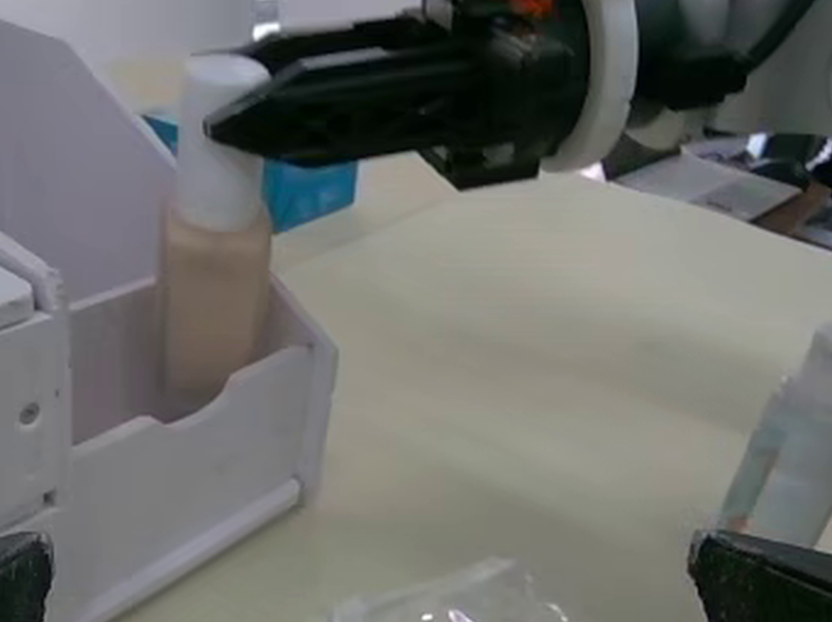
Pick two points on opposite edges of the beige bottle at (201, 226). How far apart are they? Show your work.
Physical size ≈ 3.2 cm
Edges: (164, 226), (269, 226)
Size in the image = 269 − 164 = 105 px
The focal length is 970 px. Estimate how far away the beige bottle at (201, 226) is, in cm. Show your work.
Distance from the camera = focal length × physical size ÷ size in the image = 970 × 3.2 ÷ 105 = 29.6 cm
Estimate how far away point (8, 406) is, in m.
0.221
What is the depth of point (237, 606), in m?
0.310
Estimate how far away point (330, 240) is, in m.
0.576
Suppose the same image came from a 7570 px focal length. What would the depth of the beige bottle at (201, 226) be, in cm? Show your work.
Distance from the camera = focal length × physical size ÷ size in the image = 7570 × 3.2 ÷ 105 = 230.7 cm
